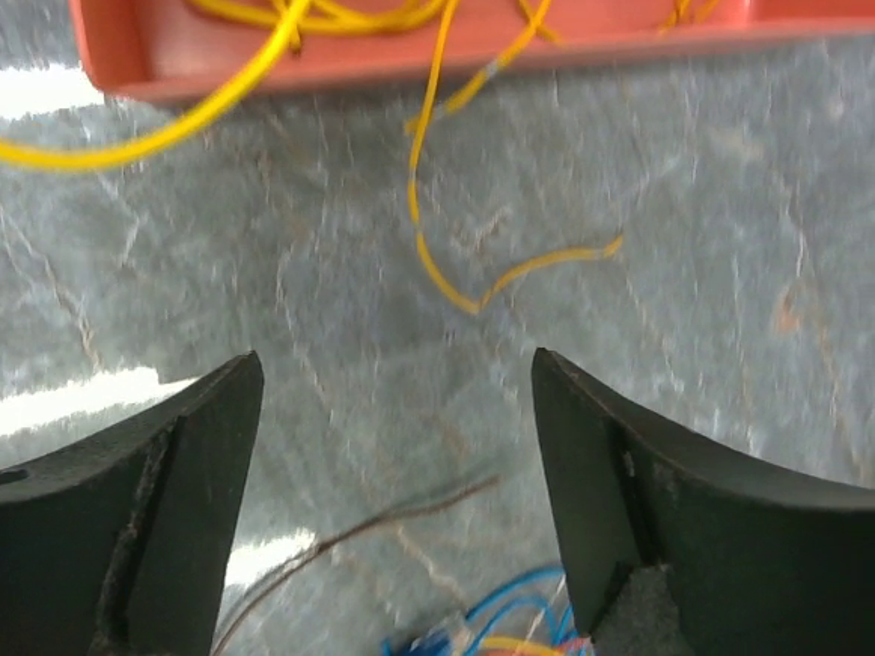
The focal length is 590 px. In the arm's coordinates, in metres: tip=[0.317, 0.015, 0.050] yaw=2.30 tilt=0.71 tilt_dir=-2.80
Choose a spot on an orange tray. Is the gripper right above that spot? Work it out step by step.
Orange tray: at (149, 47)
Spot straight below the gripper: (357, 327)
Error right in the picture ≈ -0.053 m
Error up in the picture ≈ 0.081 m
Picture right, in the arm's axes = (cos(yaw), sin(yaw)) = (cos(2.30), sin(2.30)) = (-0.666, 0.746)
Picture up, in the arm's axes = (-sin(yaw), cos(yaw)) = (-0.746, -0.666)
Move = error right * picture right + error up * picture up = -0.053 * (-0.666, 0.746) + 0.081 * (-0.746, -0.666) = (-0.025, -0.093) m
Goal = tip + move = (0.317, 0.015) + (-0.025, -0.093) = (0.292, -0.078) m
Distance to move = sqrt((-0.025)^2 + (-0.093)^2) = 0.096 m
Lined up (within 0.02 m)? 0.096 >= 0.02, so no
